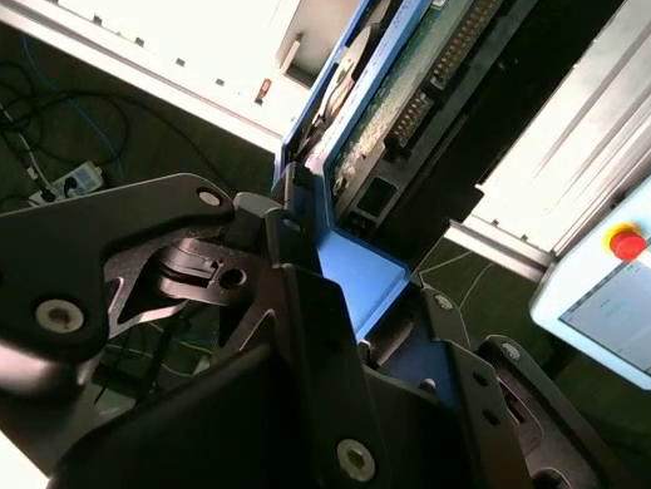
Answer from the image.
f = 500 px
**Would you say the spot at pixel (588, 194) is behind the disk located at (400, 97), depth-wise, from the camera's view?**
yes

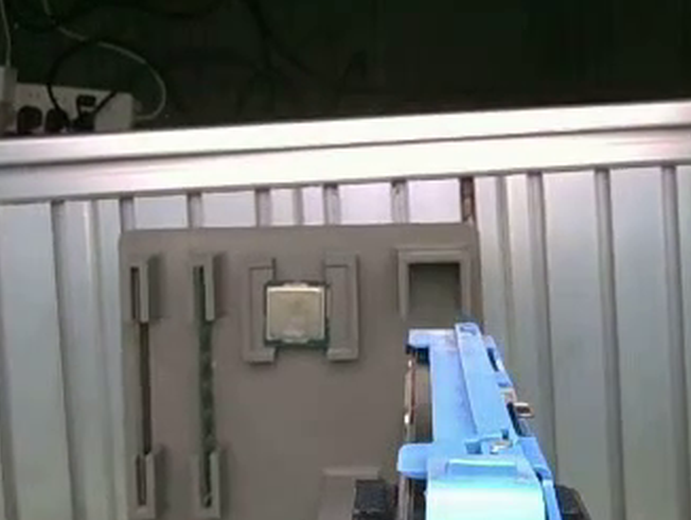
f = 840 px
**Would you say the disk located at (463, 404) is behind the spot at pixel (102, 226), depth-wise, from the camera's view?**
no

